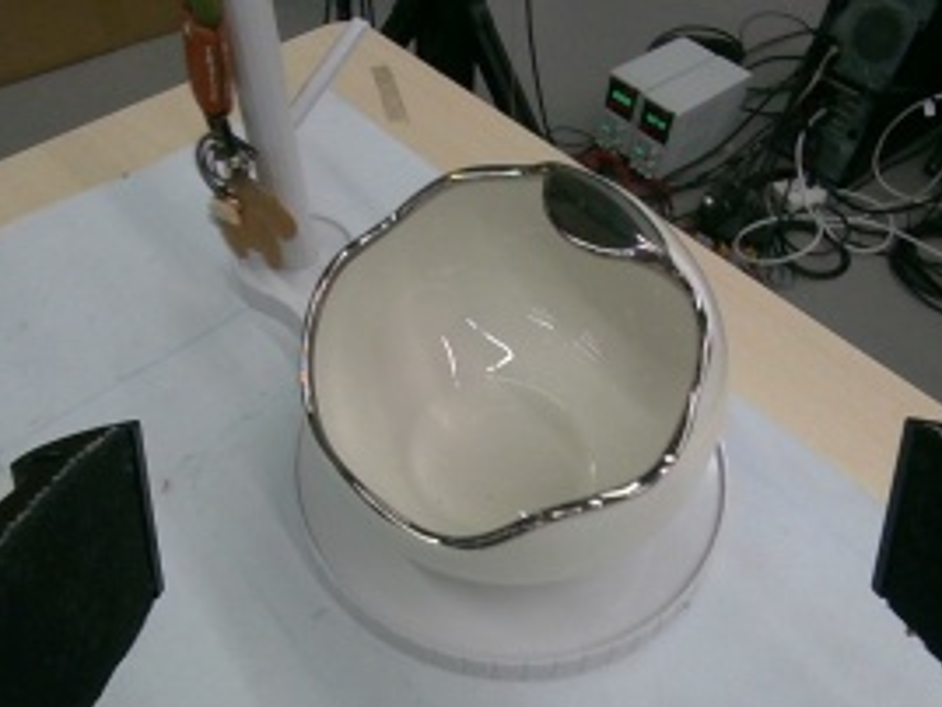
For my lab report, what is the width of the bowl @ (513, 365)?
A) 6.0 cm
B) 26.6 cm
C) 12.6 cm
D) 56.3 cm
C
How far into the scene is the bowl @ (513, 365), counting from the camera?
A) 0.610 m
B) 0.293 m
B
